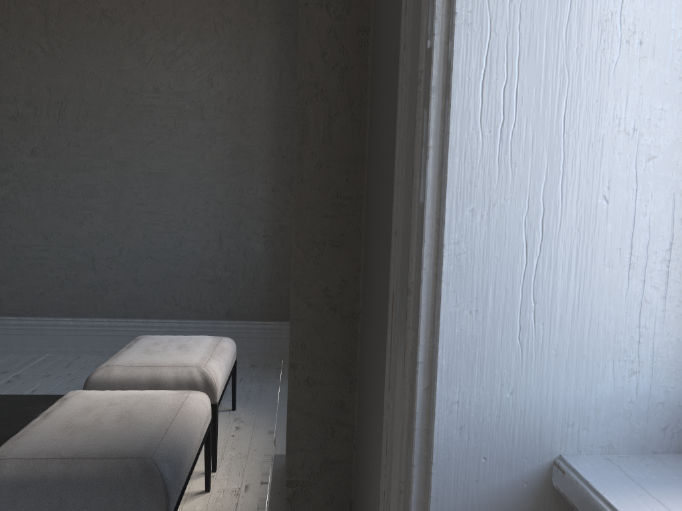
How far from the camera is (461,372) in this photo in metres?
0.75

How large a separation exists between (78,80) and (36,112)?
0.39 meters

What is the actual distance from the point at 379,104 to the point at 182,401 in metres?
1.43

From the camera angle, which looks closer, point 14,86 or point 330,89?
point 330,89

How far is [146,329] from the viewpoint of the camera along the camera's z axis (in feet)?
14.9

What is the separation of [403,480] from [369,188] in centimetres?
90

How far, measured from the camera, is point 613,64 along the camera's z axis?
740 millimetres

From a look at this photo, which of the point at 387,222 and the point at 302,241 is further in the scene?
the point at 302,241

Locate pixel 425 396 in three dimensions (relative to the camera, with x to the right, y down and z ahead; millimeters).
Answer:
(77, 183, 767)

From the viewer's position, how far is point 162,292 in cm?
457

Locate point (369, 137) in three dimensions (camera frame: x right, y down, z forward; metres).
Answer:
(0.01, -0.32, 1.58)

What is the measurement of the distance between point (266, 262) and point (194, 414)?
2.53m

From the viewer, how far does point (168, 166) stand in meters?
4.49

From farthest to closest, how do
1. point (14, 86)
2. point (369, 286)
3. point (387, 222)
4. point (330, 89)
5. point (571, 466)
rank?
point (14, 86) > point (330, 89) > point (369, 286) > point (387, 222) > point (571, 466)

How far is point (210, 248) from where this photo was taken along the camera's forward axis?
180 inches

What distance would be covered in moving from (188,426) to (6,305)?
319 cm

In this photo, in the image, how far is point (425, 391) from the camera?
2.52 feet

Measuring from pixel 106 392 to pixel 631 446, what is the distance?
2.03 meters

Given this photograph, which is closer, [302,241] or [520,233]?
[520,233]

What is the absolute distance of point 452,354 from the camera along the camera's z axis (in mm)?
750

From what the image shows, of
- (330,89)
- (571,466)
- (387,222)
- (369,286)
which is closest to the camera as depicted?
(571,466)

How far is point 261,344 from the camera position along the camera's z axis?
15.3ft

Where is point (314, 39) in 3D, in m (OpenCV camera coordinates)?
(-0.14, -0.58, 1.58)
